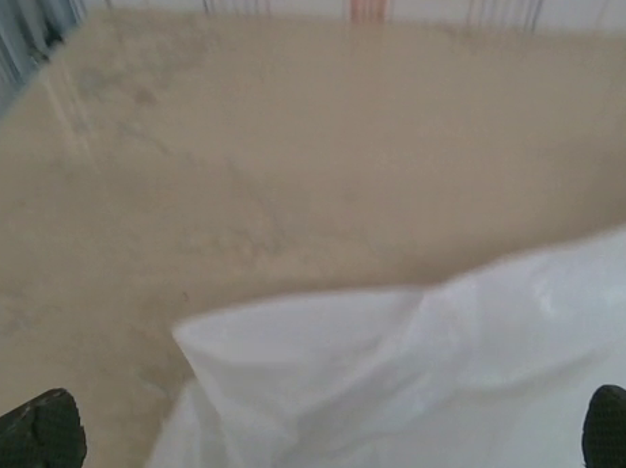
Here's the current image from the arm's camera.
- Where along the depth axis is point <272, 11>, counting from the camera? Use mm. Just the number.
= 462
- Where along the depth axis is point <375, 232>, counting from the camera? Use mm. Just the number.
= 297
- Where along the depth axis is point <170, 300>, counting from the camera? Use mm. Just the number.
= 269
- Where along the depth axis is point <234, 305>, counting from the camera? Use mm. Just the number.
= 266
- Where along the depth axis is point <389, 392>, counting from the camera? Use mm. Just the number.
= 226
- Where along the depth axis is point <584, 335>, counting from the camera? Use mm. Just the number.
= 221
